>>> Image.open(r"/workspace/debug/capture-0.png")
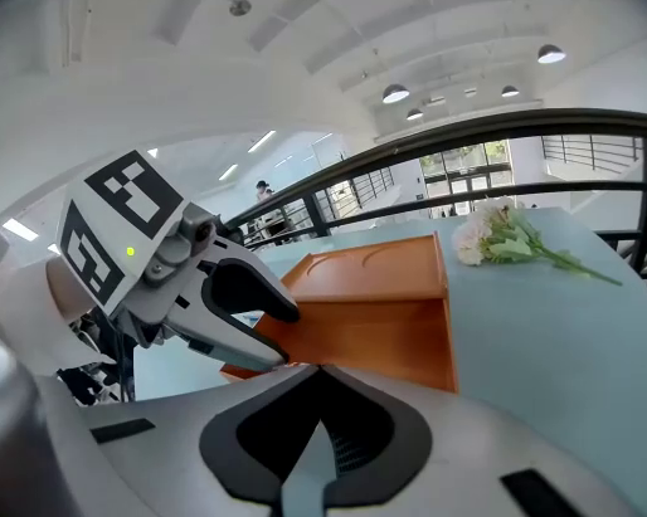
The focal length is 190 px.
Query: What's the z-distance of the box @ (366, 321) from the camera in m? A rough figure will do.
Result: I'd estimate 0.24m.
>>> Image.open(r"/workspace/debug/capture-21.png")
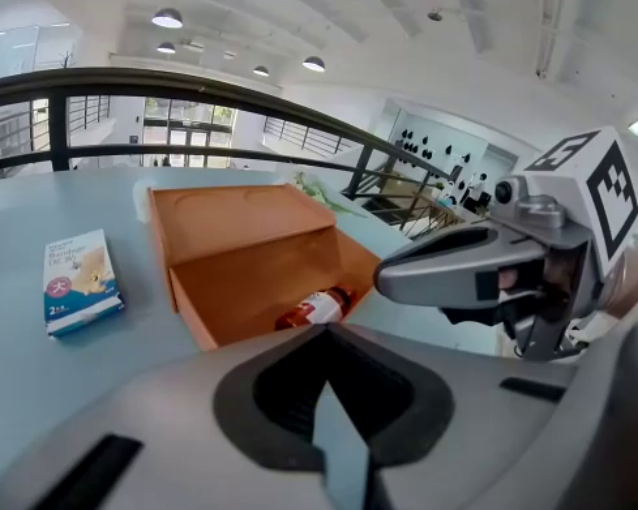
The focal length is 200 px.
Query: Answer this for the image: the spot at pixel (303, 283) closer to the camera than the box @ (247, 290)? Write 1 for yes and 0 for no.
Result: 0
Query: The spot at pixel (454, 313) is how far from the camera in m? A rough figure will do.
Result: About 0.13m.
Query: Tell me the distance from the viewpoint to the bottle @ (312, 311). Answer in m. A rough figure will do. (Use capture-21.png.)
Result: I'd estimate 0.18m.
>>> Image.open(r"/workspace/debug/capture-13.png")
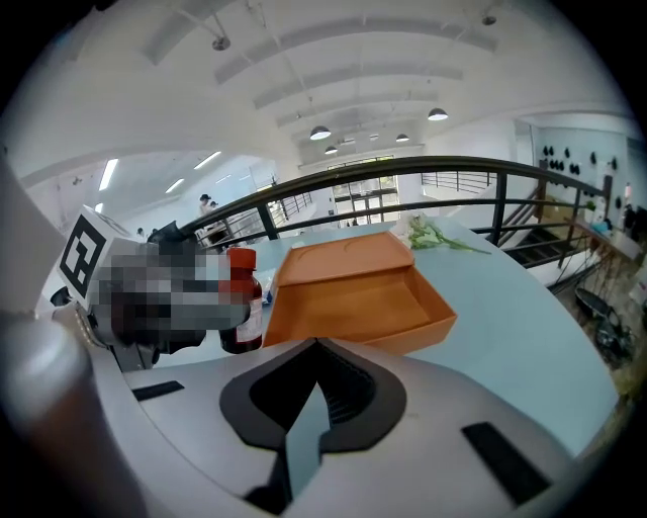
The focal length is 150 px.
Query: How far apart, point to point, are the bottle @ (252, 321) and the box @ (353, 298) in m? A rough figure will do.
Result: Estimated: 0.19m.
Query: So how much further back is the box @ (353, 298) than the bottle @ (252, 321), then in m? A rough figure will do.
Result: by 0.14m
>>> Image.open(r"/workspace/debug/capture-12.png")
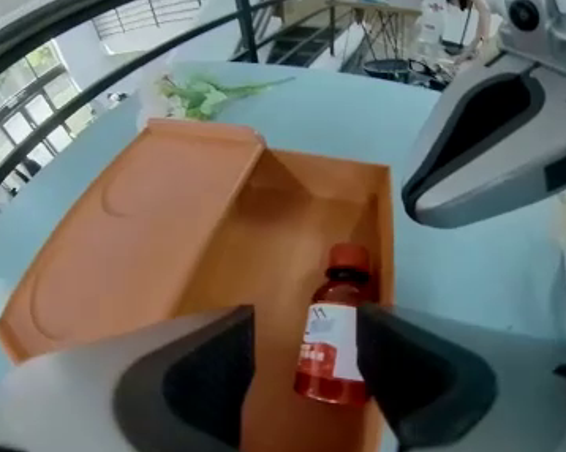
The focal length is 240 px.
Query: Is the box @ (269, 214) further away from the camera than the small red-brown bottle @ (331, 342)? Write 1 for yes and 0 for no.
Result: 1
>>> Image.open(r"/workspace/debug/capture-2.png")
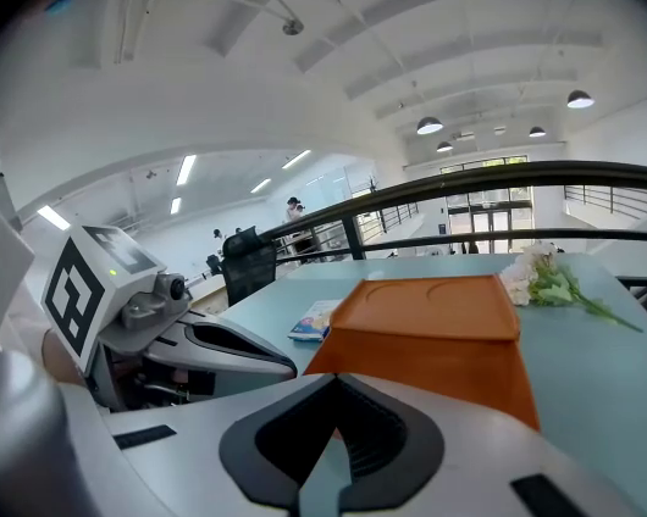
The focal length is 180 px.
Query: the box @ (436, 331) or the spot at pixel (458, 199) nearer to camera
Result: I'd say the box @ (436, 331).
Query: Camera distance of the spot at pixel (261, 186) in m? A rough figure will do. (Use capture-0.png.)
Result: I'd estimate 3.59m.
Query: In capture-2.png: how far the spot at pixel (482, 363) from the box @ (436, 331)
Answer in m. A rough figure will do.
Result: roughly 0.08m
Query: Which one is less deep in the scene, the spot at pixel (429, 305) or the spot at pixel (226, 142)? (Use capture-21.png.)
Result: The spot at pixel (429, 305), by the look of it.
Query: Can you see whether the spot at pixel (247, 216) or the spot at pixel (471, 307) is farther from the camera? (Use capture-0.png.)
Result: That's the spot at pixel (247, 216).
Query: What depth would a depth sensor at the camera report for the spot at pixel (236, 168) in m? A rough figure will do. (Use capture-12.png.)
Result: The depth is 0.19m.
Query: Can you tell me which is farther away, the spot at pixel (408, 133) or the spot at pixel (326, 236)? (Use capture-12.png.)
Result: The more distant is the spot at pixel (408, 133).
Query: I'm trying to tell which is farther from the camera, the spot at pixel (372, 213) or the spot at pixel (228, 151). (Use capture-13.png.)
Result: The spot at pixel (228, 151) is the farther one.
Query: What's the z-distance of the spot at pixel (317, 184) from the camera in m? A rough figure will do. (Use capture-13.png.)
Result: The spot at pixel (317, 184) sits about 0.66m away.
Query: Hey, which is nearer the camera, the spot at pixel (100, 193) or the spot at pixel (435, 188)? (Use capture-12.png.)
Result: The nearer one is the spot at pixel (435, 188).
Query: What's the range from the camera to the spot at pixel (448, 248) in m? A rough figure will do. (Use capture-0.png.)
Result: I'd say 0.35m.
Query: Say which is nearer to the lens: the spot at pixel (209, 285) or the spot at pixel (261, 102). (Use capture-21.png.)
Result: That's the spot at pixel (209, 285).
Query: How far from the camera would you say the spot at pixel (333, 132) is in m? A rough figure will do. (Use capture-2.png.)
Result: The depth is 3.36m.
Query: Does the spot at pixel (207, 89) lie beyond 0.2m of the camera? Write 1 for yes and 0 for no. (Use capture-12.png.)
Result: 1
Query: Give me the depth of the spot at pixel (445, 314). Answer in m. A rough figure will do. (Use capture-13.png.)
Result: Roughly 0.16m from the viewpoint.
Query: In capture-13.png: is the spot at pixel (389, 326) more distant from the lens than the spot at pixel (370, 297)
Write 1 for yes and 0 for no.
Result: 0
